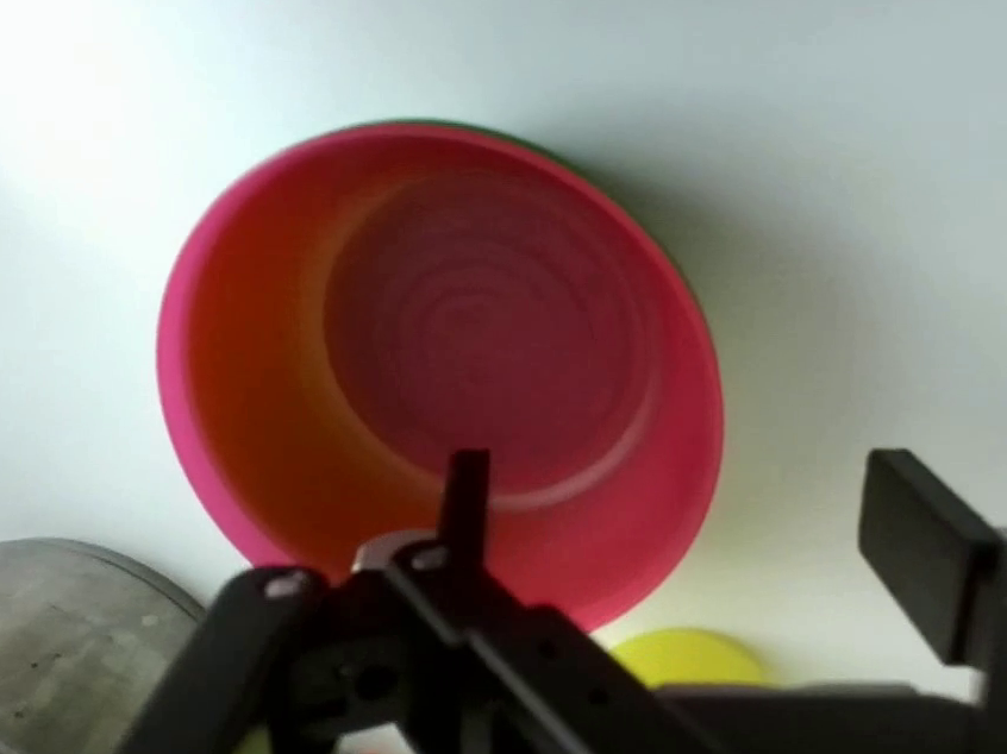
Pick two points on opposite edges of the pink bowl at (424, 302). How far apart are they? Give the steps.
Actual size ~ 12.0 cm
Edge pixels: (164, 307), (721, 414)
Size in pixels = sqrt((721 - 164)**2 + (414 - 307)**2) = 567 px
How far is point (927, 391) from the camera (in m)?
0.212
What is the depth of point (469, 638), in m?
0.098
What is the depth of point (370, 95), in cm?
20.7
